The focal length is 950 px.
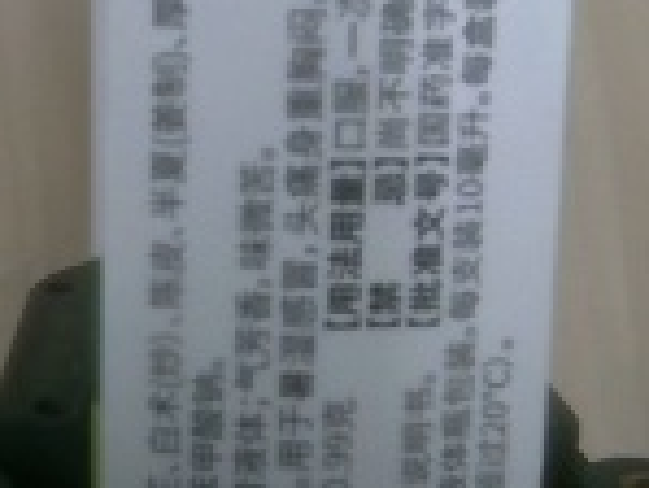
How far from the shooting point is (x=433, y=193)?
0.216 feet

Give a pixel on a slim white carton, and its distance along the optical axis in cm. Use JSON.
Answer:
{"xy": [333, 220], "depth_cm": 6.5}

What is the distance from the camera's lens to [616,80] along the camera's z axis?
205 mm

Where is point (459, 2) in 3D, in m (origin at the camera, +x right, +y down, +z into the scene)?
(0.008, -0.016, 0.064)

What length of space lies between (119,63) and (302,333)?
22 millimetres

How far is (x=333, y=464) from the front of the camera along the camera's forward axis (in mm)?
67

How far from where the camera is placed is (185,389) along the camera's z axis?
0.07 metres

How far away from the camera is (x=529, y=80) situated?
2.62 inches

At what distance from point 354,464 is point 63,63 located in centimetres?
13.7

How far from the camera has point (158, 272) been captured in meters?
0.06

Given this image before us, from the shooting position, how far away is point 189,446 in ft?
0.21

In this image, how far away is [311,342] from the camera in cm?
6.6

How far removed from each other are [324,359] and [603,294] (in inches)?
6.11

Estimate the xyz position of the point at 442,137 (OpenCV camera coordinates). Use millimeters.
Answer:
(7, -7, 65)
